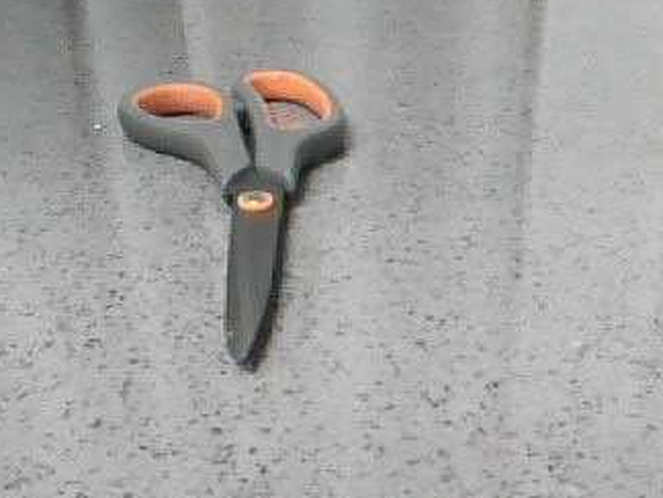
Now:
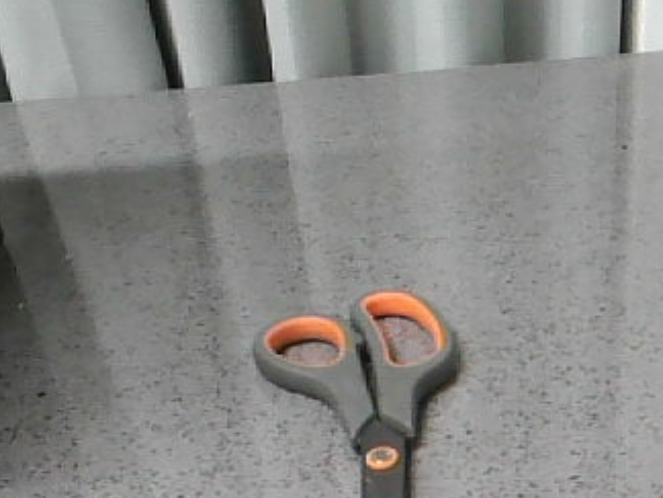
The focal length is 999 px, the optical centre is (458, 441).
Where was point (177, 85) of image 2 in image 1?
out of view
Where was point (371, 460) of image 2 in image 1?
[243, 201]
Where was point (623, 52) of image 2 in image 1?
out of view
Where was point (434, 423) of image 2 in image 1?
[318, 187]
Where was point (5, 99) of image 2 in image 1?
out of view
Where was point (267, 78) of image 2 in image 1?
out of view
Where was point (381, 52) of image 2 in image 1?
out of view
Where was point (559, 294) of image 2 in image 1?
[461, 96]
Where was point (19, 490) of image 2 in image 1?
out of view
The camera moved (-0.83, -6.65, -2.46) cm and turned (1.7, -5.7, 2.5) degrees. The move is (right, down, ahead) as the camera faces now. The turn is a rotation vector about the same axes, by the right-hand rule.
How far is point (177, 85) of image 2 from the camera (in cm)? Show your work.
Match in image 1: out of view, so can't triangulate
Depth ≈ 75.4 cm
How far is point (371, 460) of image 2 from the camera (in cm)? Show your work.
Match in image 1: (243, 201)
Lens distortion: small
With the camera's turn undone = (243, 201) rotated by (-1.7, 5.7, -2.5) degrees = (337, 243)
Shift in y = 243 − 460 = -217 px
Pixels from centre = 243 − 441 = -198 px
Depth = (focal length × move down − pixels from centre × move ahead) / shift = (999 × (-6.65) − (-198) × (-2.46)) / (-217) = (-6643.35 − 487.08) / (-217) = -7130.43 / (-217) = 32.9 cm
